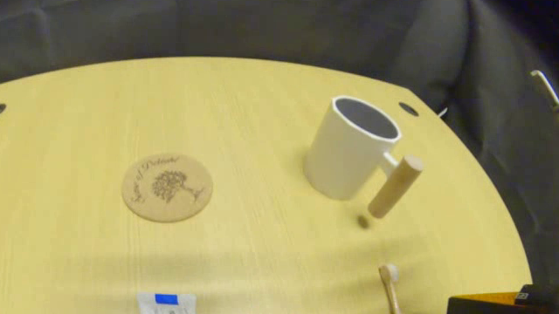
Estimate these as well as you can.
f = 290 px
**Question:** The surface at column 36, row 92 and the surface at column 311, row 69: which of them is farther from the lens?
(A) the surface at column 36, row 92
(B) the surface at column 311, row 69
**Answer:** B

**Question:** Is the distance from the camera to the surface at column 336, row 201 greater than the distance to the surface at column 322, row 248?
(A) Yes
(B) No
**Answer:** A

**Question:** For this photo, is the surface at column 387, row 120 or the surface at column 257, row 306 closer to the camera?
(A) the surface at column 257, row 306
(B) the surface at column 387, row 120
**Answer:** A

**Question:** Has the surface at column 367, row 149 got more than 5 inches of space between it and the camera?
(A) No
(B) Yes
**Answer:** B

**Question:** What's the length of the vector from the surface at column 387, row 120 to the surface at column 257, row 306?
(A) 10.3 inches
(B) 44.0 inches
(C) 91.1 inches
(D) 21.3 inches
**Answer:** A

